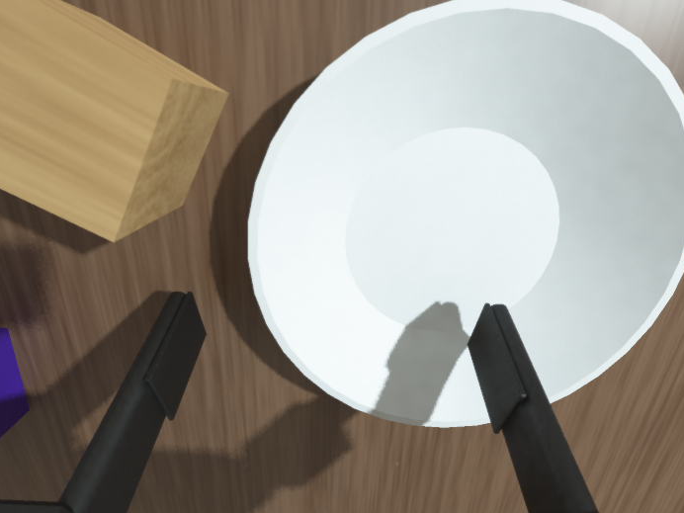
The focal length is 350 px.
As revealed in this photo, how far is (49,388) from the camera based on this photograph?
15.8 cm

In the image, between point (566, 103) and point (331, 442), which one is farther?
point (331, 442)

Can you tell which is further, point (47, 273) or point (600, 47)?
point (47, 273)

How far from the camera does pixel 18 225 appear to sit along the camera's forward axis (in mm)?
131

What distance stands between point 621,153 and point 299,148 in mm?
99

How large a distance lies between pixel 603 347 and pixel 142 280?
17.6 cm

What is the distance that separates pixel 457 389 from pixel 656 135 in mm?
106

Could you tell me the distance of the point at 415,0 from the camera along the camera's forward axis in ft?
0.354

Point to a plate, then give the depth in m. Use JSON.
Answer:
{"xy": [473, 205], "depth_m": 0.127}

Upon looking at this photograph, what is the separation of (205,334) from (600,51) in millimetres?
154

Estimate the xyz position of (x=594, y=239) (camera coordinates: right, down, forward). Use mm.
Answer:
(89, -6, 126)

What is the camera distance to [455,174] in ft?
0.403

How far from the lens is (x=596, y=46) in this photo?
94 millimetres

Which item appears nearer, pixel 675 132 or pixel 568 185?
pixel 675 132

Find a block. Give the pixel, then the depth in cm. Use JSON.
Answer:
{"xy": [87, 116], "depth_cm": 7.8}

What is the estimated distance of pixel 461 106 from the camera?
0.112m

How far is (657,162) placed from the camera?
107mm

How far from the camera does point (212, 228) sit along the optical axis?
0.133 m

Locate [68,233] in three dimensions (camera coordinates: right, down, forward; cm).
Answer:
(-10.3, -0.9, 13.2)
